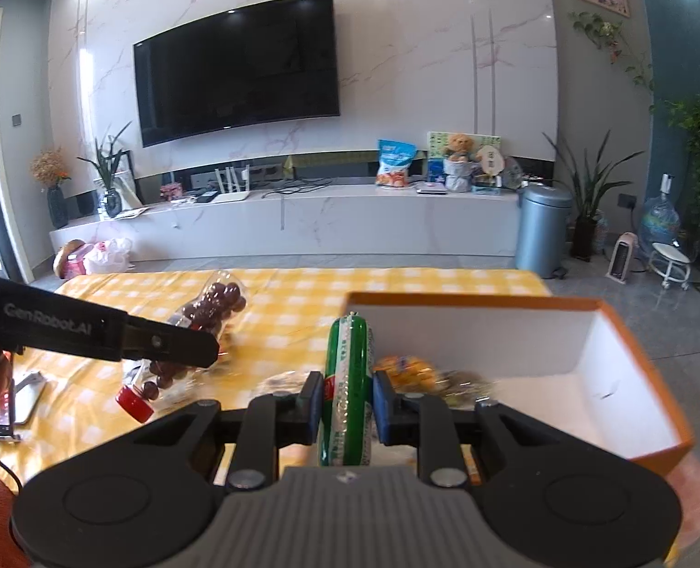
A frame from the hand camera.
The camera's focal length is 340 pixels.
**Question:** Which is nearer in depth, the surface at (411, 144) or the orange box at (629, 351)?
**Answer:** Going with the orange box at (629, 351).

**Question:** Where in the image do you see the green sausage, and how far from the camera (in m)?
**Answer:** (347, 383), 0.129 m

